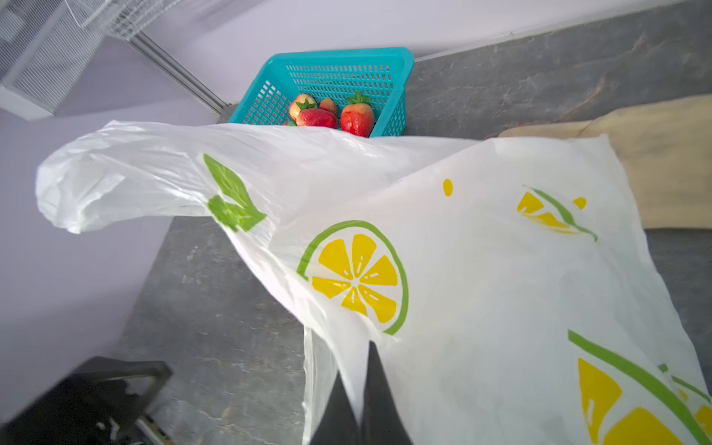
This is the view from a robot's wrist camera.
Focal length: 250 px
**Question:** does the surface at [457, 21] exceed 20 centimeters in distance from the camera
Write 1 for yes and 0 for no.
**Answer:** 1

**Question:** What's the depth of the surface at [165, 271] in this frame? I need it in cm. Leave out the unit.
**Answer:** 61.0

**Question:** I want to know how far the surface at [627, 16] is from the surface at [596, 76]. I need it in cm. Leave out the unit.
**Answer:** 9.4

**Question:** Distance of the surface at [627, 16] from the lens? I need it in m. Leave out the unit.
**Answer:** 0.330

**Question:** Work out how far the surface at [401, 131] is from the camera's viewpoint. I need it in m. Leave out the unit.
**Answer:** 0.410

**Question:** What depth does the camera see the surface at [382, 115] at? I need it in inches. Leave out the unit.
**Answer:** 12.5

